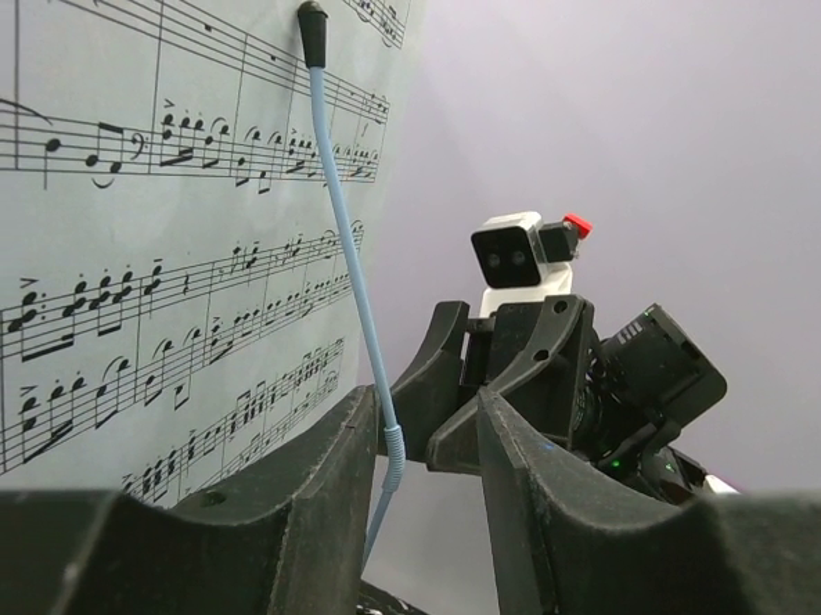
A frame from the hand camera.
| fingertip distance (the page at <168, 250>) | 77 millimetres |
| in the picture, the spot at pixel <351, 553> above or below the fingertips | below |
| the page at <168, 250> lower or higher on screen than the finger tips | higher |
